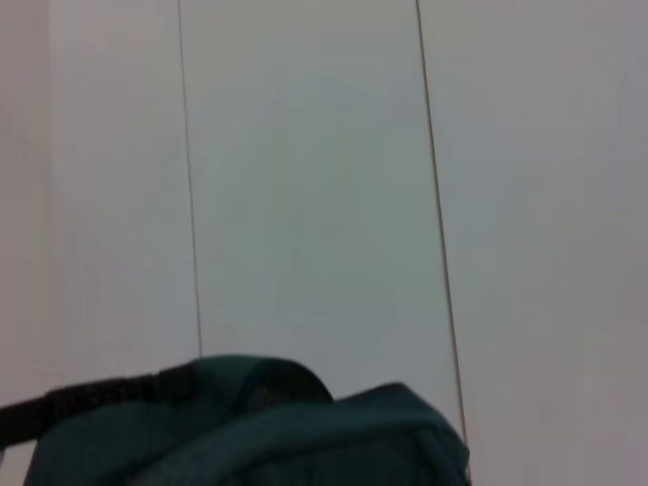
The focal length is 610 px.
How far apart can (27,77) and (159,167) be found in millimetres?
434

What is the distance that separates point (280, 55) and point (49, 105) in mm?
541

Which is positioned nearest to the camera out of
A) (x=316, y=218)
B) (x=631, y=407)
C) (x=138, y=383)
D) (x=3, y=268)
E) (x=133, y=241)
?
(x=138, y=383)

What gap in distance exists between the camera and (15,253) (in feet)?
3.721

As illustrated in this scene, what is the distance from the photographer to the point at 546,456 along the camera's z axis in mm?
557

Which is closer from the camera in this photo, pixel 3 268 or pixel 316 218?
pixel 316 218

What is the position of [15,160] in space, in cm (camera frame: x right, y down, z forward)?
(-58.7, -15.8, 115.3)

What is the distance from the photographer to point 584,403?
538 mm

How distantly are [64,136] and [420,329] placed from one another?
2.450ft

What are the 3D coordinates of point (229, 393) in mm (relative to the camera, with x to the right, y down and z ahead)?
(-57, 84, 346)

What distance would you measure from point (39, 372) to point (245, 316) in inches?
19.41

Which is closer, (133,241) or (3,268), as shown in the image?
(133,241)

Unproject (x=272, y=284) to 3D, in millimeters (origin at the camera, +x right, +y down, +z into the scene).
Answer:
(-73, 49, 767)

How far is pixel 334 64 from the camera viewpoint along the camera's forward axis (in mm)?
726

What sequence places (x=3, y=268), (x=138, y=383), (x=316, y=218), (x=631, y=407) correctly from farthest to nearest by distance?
1. (x=3, y=268)
2. (x=316, y=218)
3. (x=631, y=407)
4. (x=138, y=383)

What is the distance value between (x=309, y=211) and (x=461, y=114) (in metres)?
0.216

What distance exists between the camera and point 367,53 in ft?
2.295

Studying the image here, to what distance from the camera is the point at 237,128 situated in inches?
32.28

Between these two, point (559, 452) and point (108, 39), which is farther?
point (108, 39)

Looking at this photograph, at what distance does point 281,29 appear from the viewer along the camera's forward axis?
779 mm

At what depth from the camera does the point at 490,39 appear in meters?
0.608

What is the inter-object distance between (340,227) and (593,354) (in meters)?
0.301

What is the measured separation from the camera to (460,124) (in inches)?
24.58
